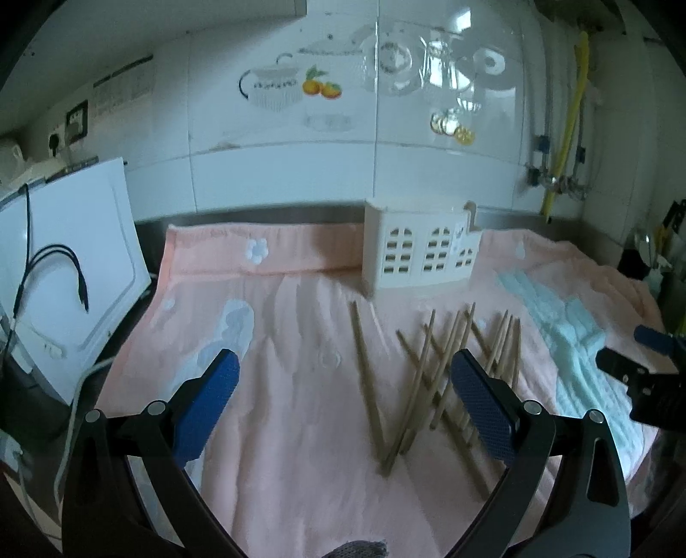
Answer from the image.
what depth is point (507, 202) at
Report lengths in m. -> It's 0.499 m away.
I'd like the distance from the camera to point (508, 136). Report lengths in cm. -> The camera is 41.9 cm from point (508, 136).
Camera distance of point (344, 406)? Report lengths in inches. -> Looks like 9.4 in.
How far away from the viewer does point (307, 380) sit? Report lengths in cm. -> The depth is 26.7 cm.
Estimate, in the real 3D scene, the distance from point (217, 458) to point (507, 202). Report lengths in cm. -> About 66.8 cm apart.
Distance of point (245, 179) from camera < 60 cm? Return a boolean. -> true
